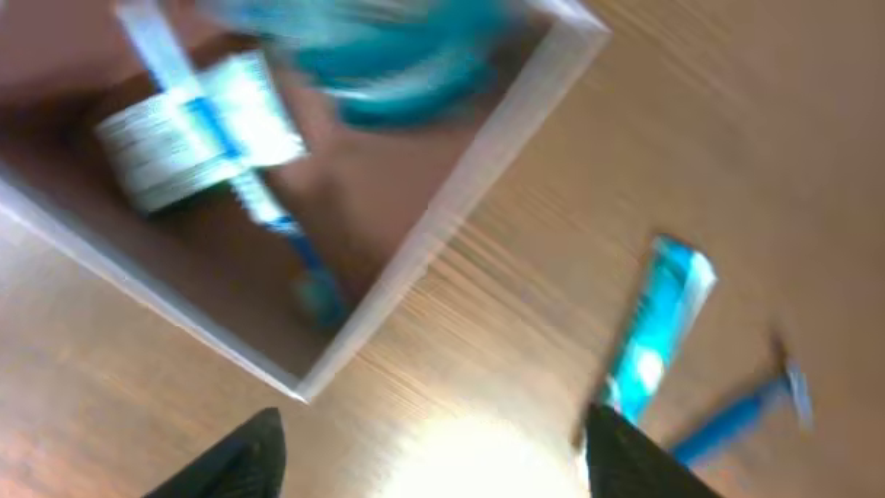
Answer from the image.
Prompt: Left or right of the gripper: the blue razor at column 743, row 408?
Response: right

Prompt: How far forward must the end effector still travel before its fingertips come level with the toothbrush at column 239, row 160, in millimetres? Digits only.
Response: 175

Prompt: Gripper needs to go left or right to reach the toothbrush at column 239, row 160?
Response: left

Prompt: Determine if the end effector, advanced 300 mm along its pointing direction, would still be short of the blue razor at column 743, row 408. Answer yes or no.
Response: No.

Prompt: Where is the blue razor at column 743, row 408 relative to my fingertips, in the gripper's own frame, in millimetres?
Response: right 199, down 135, forward 158

